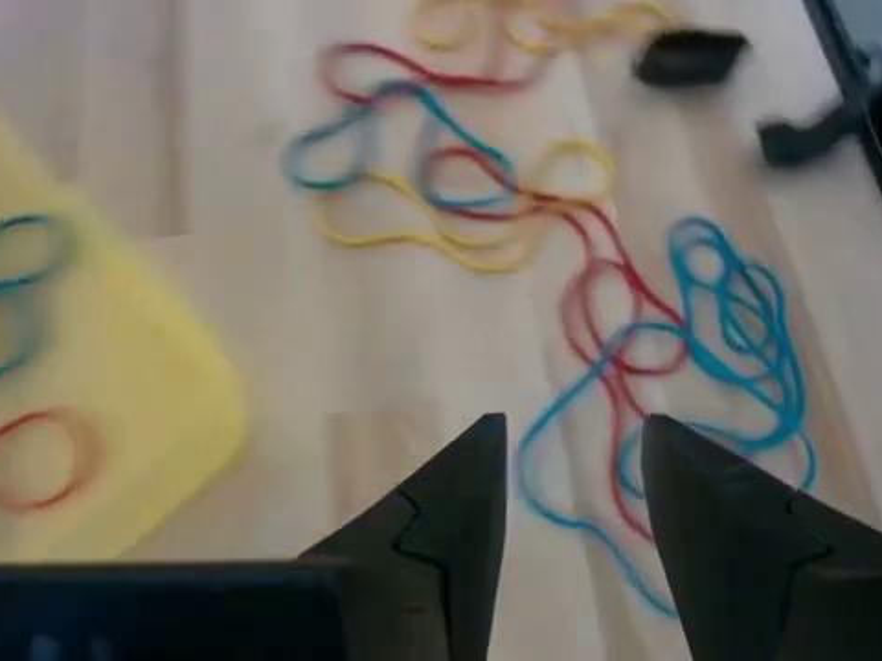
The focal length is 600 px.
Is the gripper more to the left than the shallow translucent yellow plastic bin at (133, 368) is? no
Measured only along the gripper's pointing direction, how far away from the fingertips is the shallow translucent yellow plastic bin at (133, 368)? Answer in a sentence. The forward distance from the fingertips along the approach axis to the shallow translucent yellow plastic bin at (133, 368) is 9.7 cm.
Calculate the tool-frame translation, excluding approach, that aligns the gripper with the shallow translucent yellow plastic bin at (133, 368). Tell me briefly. You'd move 15.0 cm to the left and 2.7 cm down.
